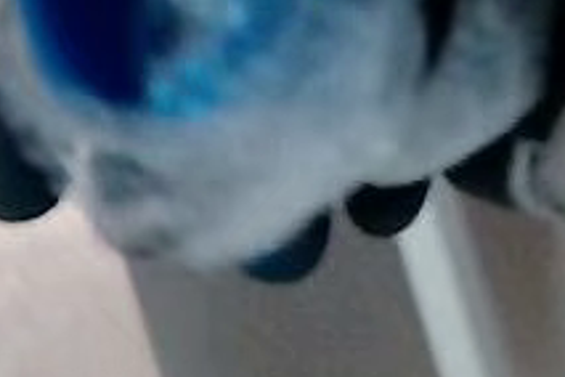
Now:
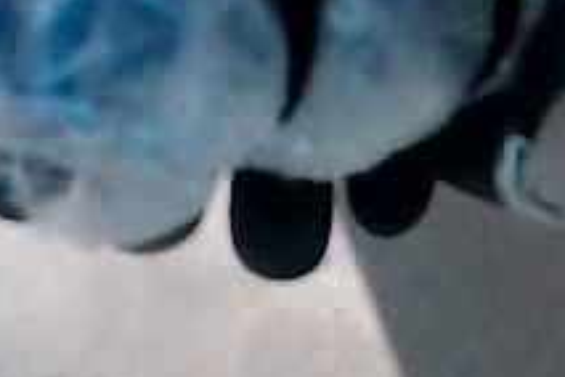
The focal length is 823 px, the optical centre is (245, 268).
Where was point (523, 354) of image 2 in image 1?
[254, 324]
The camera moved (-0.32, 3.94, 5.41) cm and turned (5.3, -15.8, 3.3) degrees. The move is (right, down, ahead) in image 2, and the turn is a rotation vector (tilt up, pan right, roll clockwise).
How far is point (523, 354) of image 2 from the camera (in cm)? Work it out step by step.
In image 1: (254, 324)
Lens distortion: small
With the camera's turn undone = (254, 324) rotated by (-5.3, 15.8, -3.3) degrees = (495, 398)
Disparity in y = 398 − 354 = 44 px
Pixels from centre = 398 − 268 = 130 px
Depth = (focal length × move down − pixels from centre × move ahead) ÷ disparity = (823 × 3.94 − 130 × 5.41) ÷ 44 = (3242.62 − 703.3) ÷ 44 = 2539.32 ÷ 44 = 57.7 cm
